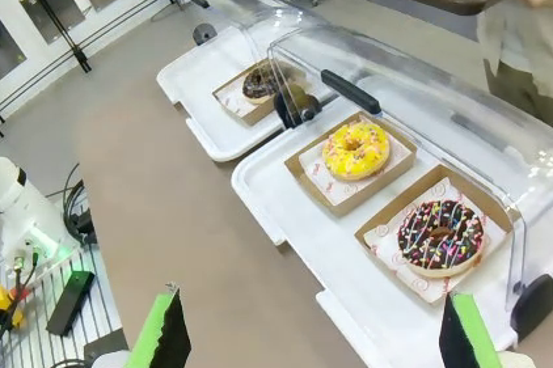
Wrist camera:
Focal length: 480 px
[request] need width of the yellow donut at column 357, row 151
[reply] 9.1 cm
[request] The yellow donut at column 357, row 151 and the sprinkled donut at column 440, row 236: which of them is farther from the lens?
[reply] the yellow donut
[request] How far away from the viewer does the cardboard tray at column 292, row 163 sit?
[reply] 67.2 cm
